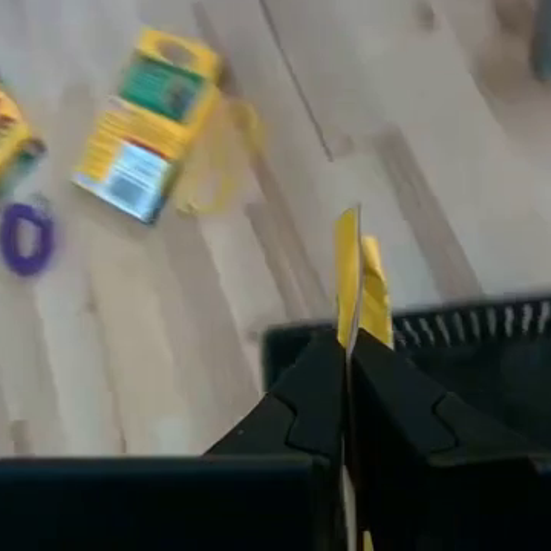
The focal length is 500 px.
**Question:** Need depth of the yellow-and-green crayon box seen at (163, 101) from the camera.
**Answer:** 31.6 cm

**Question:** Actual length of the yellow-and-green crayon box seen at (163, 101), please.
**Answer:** 11.6 cm

